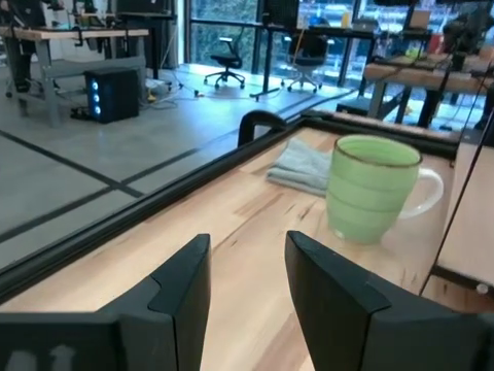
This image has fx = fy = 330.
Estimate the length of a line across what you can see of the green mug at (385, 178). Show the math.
Actual span ≈ 11.4 cm
Opposite edges: (377, 241), (391, 140)
Apparent span = √((391 - 377)² + (241 - 140)²) = 102 px
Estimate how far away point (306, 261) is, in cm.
8.6
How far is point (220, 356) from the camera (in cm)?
24.8
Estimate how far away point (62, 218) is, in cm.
188.9
